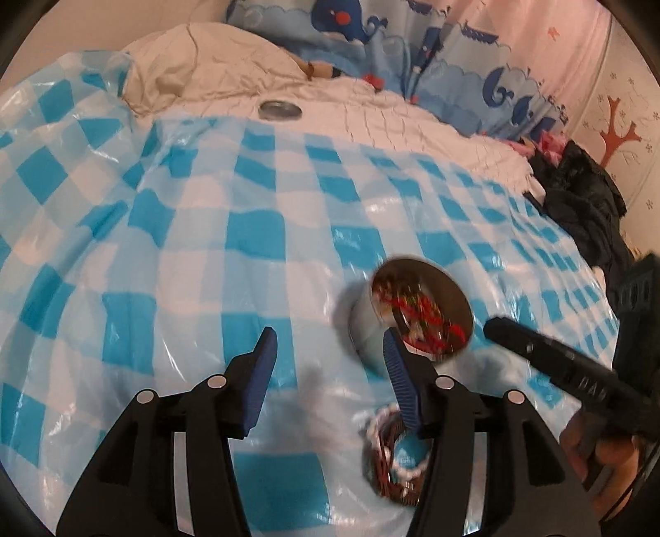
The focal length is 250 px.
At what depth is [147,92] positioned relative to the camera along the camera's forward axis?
346 millimetres

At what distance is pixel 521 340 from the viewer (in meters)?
0.12

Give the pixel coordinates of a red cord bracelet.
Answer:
(425, 314)

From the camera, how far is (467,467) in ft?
0.13

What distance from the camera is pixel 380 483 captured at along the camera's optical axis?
121 mm

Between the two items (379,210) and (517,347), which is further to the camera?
(379,210)

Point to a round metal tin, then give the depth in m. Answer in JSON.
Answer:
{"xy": [363, 331], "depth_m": 0.182}

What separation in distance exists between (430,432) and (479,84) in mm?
1079

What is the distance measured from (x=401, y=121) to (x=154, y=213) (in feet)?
2.17

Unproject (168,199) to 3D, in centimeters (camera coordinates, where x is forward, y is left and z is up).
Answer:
(21.3, 16.1, 7.0)

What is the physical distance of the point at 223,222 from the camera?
218 mm

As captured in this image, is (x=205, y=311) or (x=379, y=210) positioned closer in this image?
(x=205, y=311)

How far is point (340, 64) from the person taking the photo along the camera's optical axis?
0.72 m

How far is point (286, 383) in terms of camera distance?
0.522 ft

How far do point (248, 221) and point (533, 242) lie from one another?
556 millimetres

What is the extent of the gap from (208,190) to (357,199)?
18.1 cm

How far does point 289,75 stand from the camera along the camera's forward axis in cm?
63.5

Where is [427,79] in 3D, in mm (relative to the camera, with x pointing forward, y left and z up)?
(712, -378, 719)

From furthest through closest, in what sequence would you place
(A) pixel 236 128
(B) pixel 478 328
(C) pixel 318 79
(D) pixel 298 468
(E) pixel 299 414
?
1. (C) pixel 318 79
2. (A) pixel 236 128
3. (B) pixel 478 328
4. (E) pixel 299 414
5. (D) pixel 298 468
